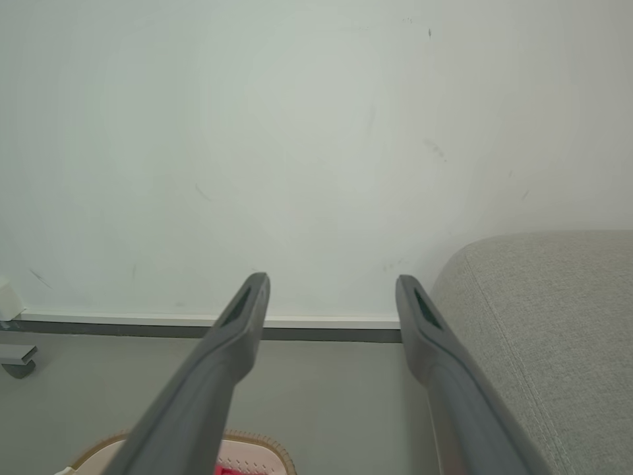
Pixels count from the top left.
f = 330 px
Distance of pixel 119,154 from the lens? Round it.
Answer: 24in
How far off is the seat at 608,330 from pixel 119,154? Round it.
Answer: 30in
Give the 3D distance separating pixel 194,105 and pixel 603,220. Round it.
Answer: 29in
